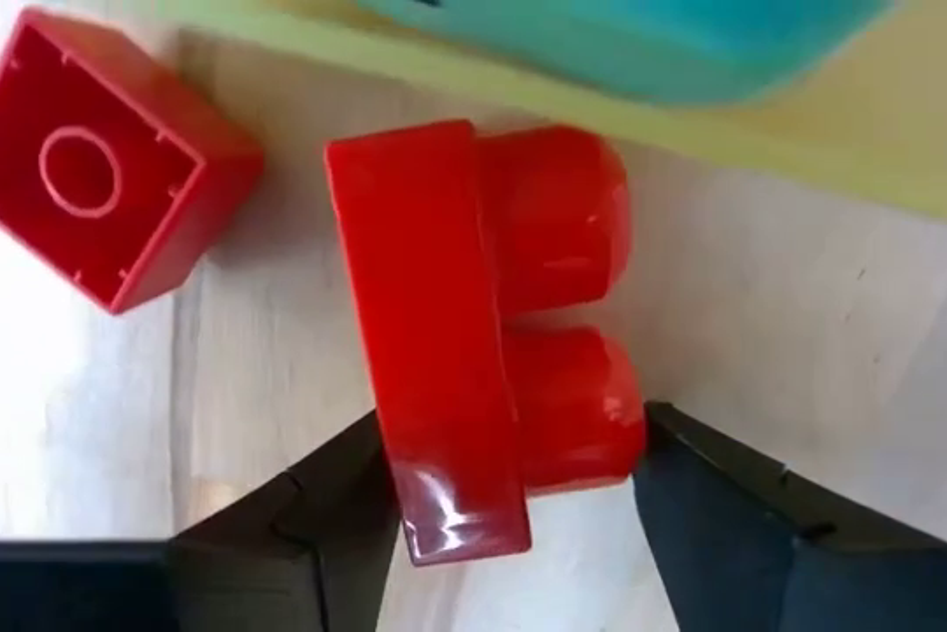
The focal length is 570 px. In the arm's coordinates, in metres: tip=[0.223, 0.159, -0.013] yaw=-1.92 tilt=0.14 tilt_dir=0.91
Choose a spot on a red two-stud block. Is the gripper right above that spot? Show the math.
Red two-stud block: at (486, 316)
Where the gripper would land: (517, 420)
Gap right in the image ≈ -0.003 m
Gap up in the image ≈ 0.029 m
Image right, in the arm's axes = (cos(yaw), sin(yaw)) = (cos(-1.92), sin(-1.92)) = (-0.342, -0.940)
Image up, in the arm's axes = (-sin(yaw), cos(yaw)) = (0.940, -0.342)
Move = gap right × image right + gap up × image up = -0.003 × (-0.342, -0.940) + 0.029 × (0.940, -0.342) = (0.028, -0.007) m
New position = tip + move = (0.223, 0.159) + (0.028, -0.007) = (0.251, 0.152) m
Distance to move = √(0.028² + (-0.007)²) = 0.029 m
Lined up (within 0.02 m)? 0.029 ≥ 0.02, so no
